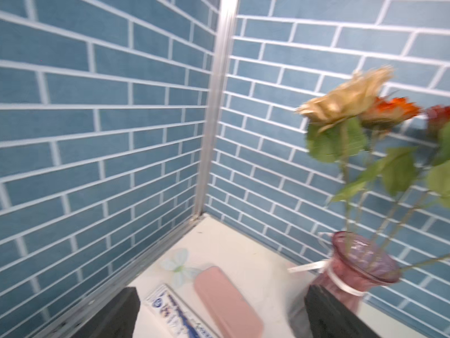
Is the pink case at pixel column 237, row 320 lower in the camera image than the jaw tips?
yes
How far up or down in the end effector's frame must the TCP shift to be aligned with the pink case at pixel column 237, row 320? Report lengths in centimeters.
down 32.3 cm
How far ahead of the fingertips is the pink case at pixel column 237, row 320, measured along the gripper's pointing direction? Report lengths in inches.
6.4 in
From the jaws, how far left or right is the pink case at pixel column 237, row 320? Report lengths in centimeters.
right 3.3 cm
